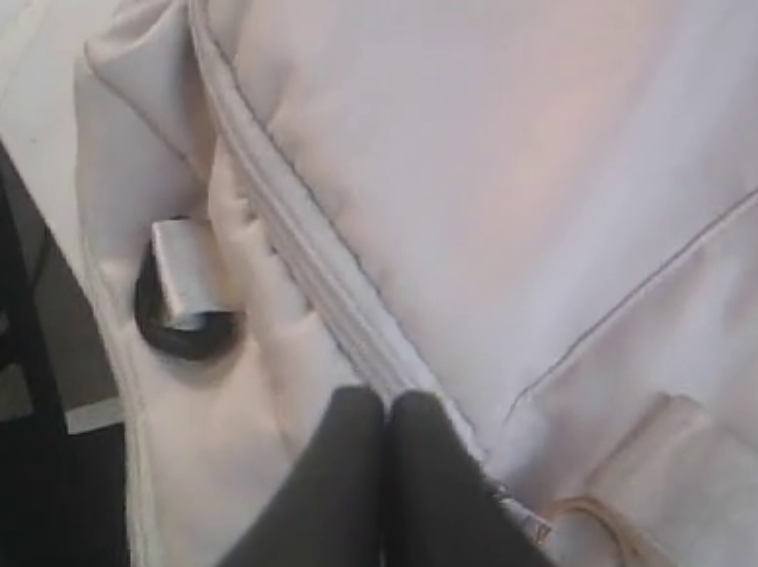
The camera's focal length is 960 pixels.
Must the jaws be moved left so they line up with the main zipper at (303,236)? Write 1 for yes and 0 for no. 1
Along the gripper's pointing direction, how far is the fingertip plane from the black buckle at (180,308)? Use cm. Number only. 14.9
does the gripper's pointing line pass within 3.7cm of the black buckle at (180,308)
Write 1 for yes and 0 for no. 0
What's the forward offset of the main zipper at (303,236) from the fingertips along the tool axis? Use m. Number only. 0.137
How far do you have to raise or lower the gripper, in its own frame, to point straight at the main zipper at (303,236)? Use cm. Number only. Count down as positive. 2.6
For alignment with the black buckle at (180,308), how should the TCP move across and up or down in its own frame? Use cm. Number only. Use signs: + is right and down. -5.8, 5.3
